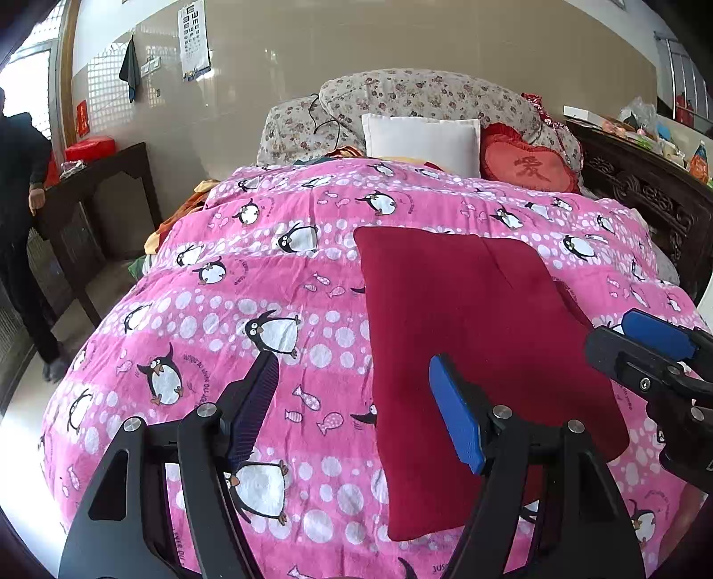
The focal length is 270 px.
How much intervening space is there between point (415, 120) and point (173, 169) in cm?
140.0

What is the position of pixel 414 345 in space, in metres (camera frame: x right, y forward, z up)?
(0.039, 0.169, -0.035)

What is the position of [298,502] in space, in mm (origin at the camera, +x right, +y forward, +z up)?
(-34, 132, -134)

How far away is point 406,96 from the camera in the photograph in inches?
31.18

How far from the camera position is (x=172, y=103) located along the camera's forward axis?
102.2cm

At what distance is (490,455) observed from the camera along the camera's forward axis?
2.33 inches

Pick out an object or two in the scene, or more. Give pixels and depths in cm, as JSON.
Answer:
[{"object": "white pillow", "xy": [421, 140], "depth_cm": 75.3}, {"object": "red heart cushion", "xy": [528, 167], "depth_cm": 72.3}, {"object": "pink penguin quilt", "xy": [201, 285], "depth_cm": 26.2}, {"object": "dark red garment", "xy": [481, 348], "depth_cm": 16.5}]

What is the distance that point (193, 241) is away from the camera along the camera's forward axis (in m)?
0.376

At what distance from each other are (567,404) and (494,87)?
114.9 cm

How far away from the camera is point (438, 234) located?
0.844 feet

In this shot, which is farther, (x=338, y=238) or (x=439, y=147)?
(x=439, y=147)

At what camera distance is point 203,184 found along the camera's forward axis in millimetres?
705

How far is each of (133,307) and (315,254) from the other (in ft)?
0.833

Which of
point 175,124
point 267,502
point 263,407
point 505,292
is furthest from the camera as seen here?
point 175,124

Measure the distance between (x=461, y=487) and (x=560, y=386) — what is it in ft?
0.276

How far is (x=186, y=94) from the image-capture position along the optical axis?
997mm

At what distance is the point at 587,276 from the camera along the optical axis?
0.254m

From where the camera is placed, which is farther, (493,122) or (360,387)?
(493,122)
